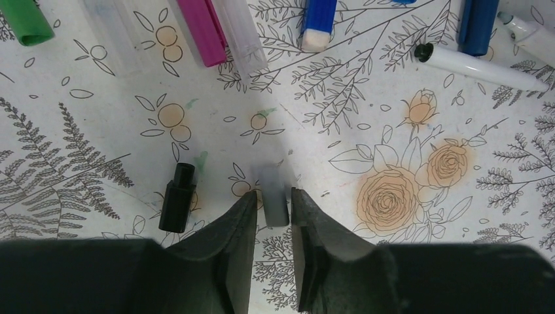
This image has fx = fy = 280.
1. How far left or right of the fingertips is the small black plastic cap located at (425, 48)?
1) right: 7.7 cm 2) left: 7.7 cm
1
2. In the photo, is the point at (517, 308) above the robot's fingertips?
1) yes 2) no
2
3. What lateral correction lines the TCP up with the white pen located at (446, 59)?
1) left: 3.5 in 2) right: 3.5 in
2
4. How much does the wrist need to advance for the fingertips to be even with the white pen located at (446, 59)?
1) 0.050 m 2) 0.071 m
1
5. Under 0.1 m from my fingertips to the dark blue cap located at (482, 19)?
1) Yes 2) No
2
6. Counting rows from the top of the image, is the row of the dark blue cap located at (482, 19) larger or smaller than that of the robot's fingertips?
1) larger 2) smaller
2
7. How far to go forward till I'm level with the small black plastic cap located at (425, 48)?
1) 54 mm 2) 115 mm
1
